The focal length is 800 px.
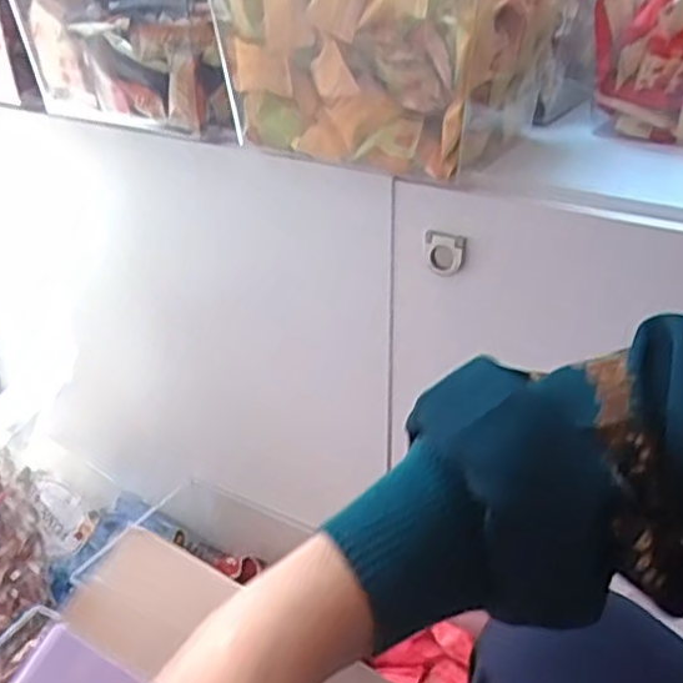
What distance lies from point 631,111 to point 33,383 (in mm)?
841

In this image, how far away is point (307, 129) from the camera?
26.14 inches

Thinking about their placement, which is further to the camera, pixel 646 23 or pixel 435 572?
pixel 646 23

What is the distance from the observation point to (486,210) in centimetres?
63.4

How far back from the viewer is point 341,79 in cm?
62.0

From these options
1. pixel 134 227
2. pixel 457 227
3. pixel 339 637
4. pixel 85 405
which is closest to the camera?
pixel 339 637

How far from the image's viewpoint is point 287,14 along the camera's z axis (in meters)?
0.61

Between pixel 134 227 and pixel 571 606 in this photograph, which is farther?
pixel 134 227

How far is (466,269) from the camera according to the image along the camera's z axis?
67.2 centimetres

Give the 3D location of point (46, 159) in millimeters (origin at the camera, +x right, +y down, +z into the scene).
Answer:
(-334, -207, 901)

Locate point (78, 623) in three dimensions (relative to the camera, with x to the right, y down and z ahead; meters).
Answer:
(-0.098, 0.105, 0.299)

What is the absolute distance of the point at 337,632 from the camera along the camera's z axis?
10.09 inches

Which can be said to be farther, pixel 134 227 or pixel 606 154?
pixel 134 227

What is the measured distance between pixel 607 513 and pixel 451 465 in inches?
2.34

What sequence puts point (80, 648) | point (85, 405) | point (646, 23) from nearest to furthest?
point (80, 648), point (646, 23), point (85, 405)

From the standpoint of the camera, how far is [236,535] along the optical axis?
1.01m

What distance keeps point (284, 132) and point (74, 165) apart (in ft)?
1.06

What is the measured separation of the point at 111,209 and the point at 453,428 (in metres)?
0.70

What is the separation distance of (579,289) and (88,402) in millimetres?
698

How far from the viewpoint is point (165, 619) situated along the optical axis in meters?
0.30

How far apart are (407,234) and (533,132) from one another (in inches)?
6.84

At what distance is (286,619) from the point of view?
9.89 inches

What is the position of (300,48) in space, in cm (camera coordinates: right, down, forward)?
(-3.3, -23.3, 62.7)
